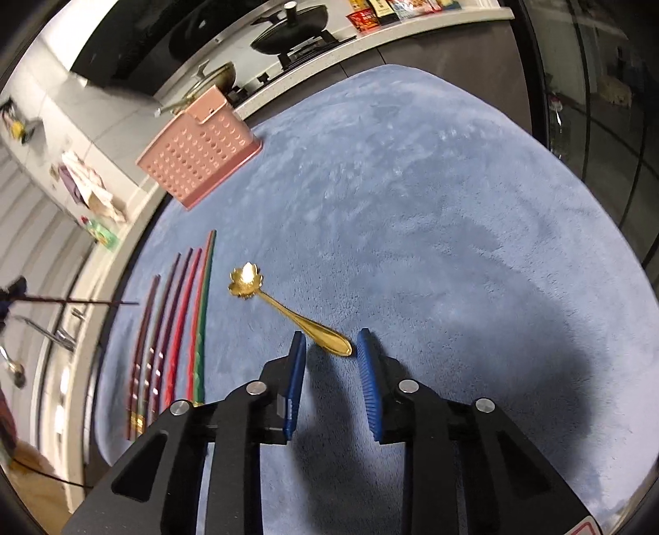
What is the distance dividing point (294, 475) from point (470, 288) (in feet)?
0.414

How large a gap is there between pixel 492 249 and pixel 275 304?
13.4 cm

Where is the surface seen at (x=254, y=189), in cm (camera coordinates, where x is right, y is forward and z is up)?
(-9.3, 28.8, 10.6)

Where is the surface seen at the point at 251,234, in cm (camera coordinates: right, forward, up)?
(-7.5, 23.0, 3.9)

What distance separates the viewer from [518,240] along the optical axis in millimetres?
105

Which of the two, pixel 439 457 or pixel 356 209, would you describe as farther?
pixel 356 209

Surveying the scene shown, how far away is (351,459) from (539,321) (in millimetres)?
103

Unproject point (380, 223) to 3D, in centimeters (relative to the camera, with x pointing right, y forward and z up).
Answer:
(3.1, 15.6, 3.4)

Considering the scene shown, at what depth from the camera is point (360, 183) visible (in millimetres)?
189

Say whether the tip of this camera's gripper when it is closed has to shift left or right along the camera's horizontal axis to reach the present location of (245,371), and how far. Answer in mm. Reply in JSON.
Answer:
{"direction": "left", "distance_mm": 56}

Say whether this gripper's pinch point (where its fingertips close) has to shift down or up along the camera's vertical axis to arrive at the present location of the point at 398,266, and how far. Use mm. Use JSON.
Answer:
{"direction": "up", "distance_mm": 42}

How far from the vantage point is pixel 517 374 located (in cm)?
7.8

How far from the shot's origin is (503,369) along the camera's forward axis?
0.082 meters

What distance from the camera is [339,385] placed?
0.116m

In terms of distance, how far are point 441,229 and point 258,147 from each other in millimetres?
362

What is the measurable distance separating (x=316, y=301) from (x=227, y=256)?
0.428 ft

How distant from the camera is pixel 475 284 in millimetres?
107

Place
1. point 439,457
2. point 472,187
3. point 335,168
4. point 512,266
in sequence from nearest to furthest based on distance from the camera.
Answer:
point 439,457
point 512,266
point 472,187
point 335,168

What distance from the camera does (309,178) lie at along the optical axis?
0.231 m

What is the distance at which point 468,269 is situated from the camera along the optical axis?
112 mm

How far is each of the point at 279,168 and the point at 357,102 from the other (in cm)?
15.3

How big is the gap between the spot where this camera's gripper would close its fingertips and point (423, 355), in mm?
47

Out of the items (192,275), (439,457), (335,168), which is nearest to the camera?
(439,457)

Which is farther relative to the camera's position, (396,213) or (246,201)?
(246,201)

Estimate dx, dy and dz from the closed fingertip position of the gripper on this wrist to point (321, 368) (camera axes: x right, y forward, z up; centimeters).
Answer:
(-0.6, -0.4, -1.1)

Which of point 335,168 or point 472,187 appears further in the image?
point 335,168

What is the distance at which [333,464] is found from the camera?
0.309ft
